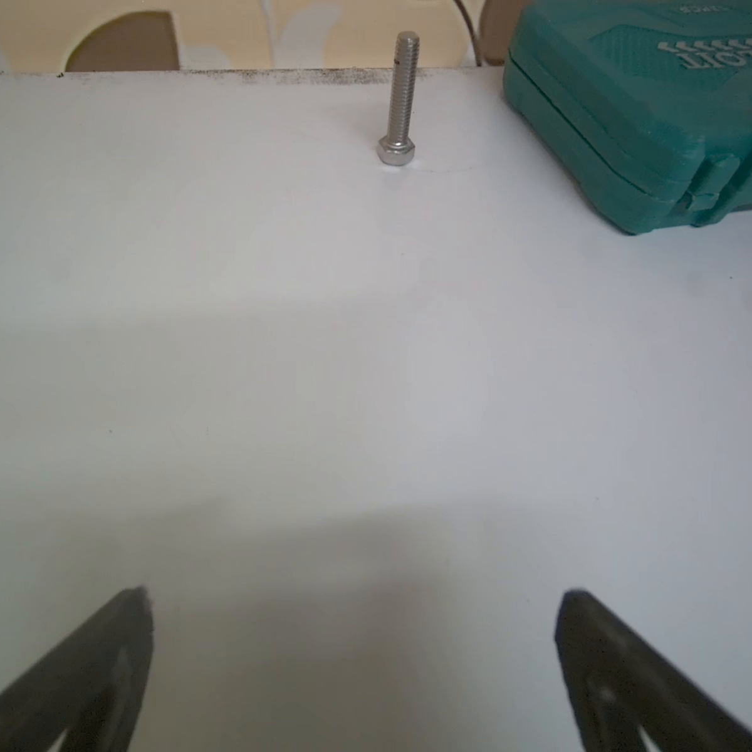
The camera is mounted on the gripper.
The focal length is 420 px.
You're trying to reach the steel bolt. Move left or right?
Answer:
Right.
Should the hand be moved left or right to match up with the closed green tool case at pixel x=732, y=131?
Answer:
Right.
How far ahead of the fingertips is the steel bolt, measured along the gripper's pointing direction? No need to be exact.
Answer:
23 cm.
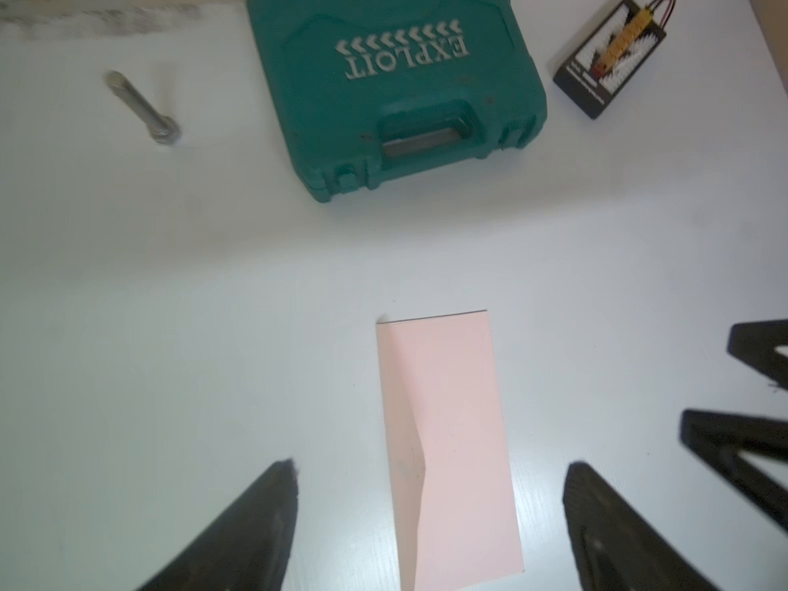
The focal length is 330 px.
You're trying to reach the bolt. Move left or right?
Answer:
Left.
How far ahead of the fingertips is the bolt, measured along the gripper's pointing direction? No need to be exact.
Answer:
24 cm.
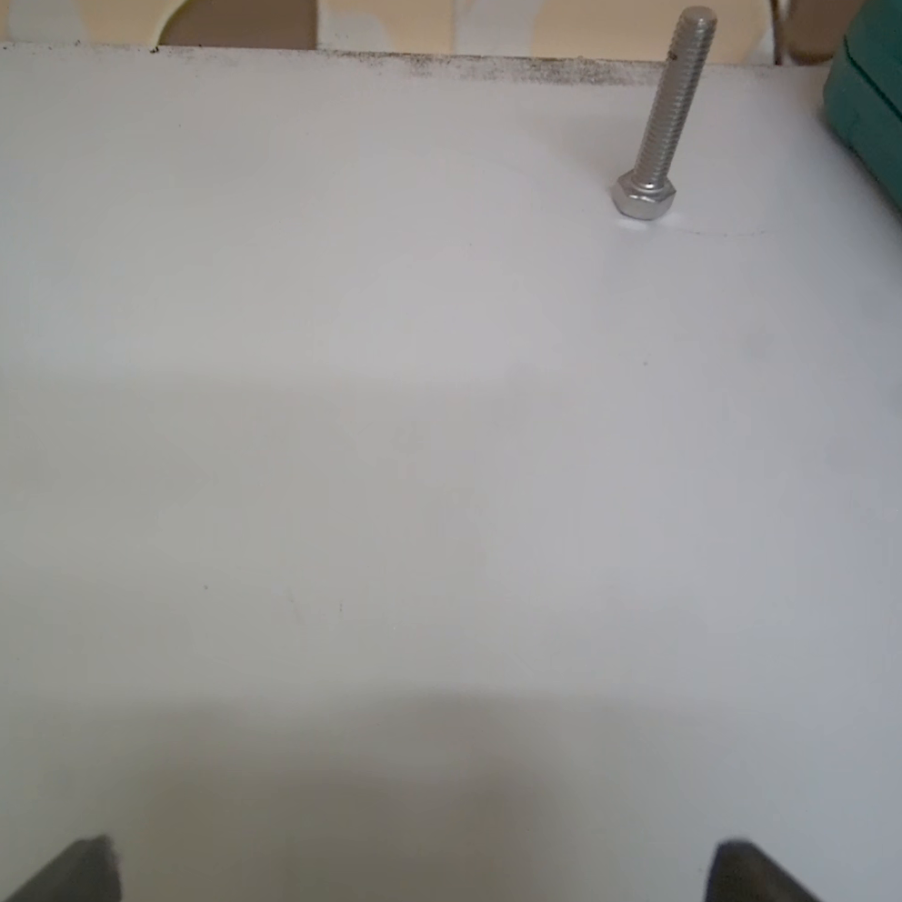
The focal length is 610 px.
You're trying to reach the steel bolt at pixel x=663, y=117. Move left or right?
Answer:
Right.
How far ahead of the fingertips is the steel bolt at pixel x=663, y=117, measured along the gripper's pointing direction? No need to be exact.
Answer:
21 cm.
